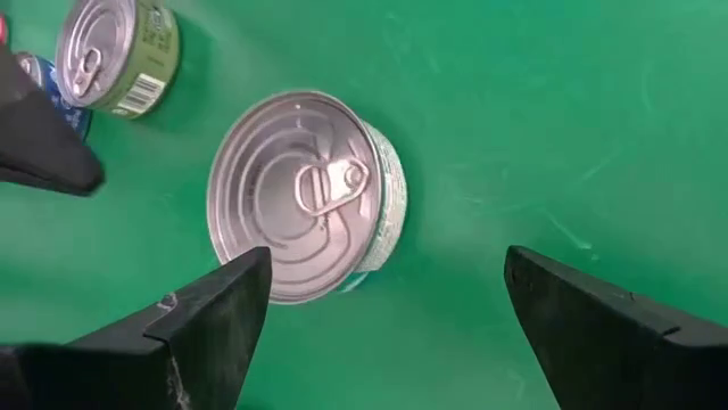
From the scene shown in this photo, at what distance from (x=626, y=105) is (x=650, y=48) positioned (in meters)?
0.020

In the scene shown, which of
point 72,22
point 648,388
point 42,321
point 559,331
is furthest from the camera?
point 42,321

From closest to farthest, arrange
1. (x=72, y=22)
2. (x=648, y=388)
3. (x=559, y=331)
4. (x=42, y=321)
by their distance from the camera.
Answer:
1. (x=648, y=388)
2. (x=559, y=331)
3. (x=72, y=22)
4. (x=42, y=321)

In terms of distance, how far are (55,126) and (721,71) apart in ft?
0.733

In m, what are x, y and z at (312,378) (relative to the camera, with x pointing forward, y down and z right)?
(0.168, 0.081, -0.023)

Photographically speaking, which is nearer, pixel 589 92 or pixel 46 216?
pixel 589 92

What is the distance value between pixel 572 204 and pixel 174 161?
0.217 m

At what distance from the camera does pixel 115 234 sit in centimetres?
25.0

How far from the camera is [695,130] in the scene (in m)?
0.114

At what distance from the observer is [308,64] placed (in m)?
0.189

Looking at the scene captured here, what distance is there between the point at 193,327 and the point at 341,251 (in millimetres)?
74

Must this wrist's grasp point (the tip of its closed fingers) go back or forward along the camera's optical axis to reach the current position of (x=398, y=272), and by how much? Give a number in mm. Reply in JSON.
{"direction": "forward", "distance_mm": 45}

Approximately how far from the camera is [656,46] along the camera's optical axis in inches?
4.77

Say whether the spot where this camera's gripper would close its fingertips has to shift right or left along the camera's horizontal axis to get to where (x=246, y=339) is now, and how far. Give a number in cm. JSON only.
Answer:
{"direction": "left", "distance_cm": 3.8}

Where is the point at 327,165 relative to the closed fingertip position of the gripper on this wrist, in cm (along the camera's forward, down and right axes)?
(3.1, -3.2, -2.4)

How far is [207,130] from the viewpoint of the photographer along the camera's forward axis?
0.716 ft

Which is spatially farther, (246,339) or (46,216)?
(46,216)

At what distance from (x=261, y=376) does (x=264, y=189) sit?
9.6 cm

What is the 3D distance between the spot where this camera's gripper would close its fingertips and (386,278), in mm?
50

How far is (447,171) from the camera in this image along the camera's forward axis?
0.150 m

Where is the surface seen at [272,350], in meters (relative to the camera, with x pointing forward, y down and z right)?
(0.180, 0.072, -0.044)

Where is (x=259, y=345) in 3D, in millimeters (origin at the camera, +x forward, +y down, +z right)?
(183, 72, -51)

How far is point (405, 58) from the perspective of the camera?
164mm

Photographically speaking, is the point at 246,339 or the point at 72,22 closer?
the point at 246,339

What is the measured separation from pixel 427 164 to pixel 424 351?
0.075 meters

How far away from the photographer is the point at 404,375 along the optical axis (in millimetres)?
148

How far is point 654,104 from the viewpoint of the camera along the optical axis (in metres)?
0.120
